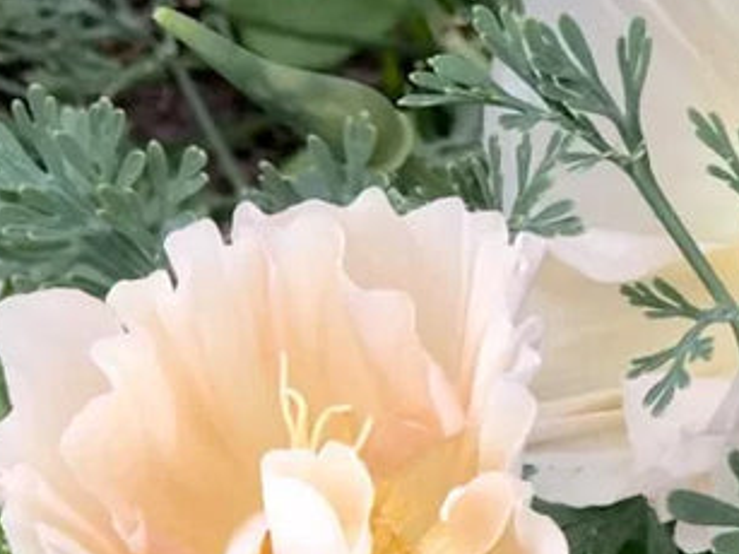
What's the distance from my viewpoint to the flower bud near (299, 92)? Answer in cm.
About 30.5 centimetres from the camera.
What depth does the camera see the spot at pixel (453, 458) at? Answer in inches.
That's 10.7 inches.
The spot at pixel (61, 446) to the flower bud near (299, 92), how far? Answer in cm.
Just about 5.4 centimetres.
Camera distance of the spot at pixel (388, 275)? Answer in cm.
Somewhere near 26.8 centimetres.
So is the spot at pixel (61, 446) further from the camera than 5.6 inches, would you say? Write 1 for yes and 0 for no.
1
